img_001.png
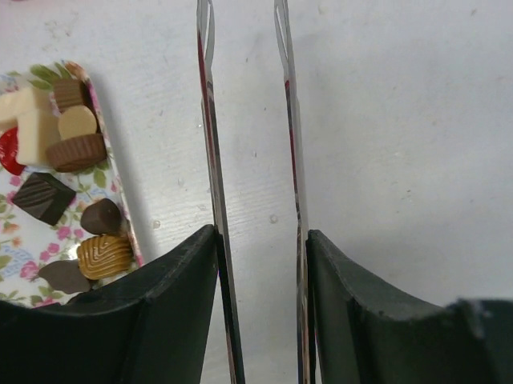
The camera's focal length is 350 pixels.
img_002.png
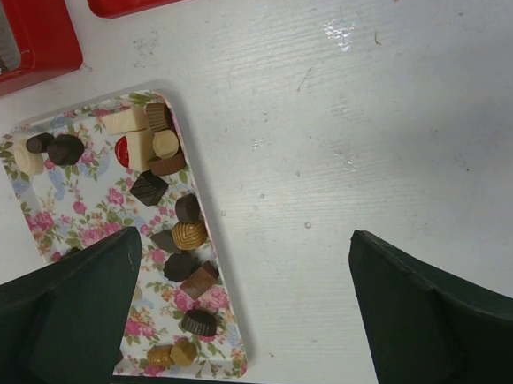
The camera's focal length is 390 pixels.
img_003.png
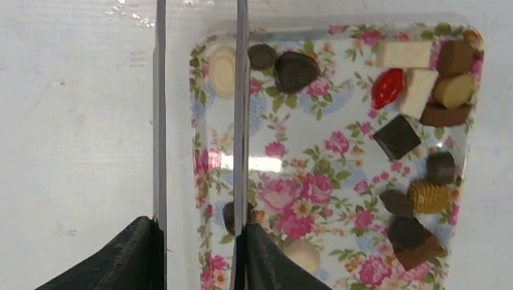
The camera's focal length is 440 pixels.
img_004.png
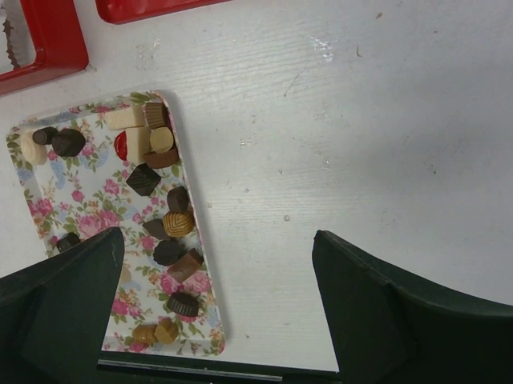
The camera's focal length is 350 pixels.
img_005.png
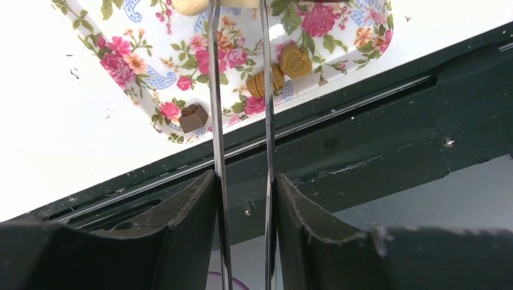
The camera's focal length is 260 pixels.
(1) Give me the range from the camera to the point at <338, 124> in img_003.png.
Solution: Around 0.353 meters.
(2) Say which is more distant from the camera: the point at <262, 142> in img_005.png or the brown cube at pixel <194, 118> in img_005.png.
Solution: The point at <262, 142> in img_005.png.
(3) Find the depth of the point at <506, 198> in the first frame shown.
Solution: Around 0.225 meters.
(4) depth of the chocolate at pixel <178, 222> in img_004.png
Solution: Around 0.342 meters.
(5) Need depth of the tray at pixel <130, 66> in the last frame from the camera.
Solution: Around 0.217 meters.
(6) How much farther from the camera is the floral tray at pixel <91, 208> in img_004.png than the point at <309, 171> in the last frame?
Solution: 0.083 meters.
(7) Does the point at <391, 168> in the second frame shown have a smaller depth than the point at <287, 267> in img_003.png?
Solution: No.
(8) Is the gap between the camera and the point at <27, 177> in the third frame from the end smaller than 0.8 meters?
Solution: Yes.
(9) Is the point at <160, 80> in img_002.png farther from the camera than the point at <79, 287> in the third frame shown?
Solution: Yes.
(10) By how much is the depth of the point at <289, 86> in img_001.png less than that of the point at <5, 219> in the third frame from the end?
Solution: 0.115 meters.
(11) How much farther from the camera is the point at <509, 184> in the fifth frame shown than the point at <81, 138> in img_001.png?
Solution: 0.110 meters.
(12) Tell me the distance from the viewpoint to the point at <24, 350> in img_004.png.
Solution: Around 0.071 meters.
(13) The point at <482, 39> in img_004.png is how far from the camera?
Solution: Around 0.264 meters.
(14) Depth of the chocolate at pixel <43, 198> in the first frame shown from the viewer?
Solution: Around 0.222 meters.
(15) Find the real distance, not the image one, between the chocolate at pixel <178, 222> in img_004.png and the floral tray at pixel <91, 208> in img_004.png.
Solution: Around 0.118 meters.
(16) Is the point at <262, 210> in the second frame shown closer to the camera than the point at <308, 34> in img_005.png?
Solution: No.
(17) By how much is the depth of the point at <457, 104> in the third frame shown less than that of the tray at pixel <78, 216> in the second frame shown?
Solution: 0.061 meters.
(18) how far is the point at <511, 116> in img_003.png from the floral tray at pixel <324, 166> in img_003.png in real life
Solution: Around 0.152 meters.
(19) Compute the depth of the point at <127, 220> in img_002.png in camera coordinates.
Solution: Around 0.384 meters.
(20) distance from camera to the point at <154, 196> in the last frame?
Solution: Around 0.314 meters.
